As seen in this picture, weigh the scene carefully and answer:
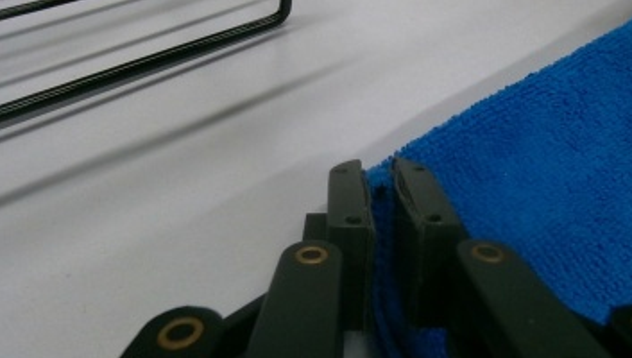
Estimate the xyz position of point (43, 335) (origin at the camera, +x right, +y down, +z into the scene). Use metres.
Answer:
(-0.064, 0.037, 0.096)

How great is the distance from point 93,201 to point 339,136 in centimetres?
7.3

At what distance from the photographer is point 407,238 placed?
78mm

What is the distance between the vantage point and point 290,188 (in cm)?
11.6

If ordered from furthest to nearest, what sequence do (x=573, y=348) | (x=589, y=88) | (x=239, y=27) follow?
1. (x=239, y=27)
2. (x=589, y=88)
3. (x=573, y=348)

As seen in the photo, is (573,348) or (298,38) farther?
(298,38)

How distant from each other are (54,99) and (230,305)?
0.270 ft

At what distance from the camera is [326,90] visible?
5.17 inches

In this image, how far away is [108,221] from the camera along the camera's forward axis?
0.353 feet

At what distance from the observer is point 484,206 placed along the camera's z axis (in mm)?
93

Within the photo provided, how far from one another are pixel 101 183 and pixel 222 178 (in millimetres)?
33

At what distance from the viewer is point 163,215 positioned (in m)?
0.109

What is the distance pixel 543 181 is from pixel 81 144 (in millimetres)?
129

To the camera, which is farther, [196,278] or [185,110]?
[185,110]

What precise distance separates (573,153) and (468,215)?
3.8cm

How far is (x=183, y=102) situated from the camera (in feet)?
0.408

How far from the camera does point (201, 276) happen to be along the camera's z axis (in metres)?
0.104

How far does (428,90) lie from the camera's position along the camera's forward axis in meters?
0.135

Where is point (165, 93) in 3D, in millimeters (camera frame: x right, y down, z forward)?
(-48, -27, 125)

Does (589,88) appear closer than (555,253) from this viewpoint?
No

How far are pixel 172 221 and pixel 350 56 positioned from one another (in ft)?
0.267

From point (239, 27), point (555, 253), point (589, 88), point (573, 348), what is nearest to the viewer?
point (573, 348)

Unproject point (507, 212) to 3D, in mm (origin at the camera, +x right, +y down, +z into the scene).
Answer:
(47, 8, 94)
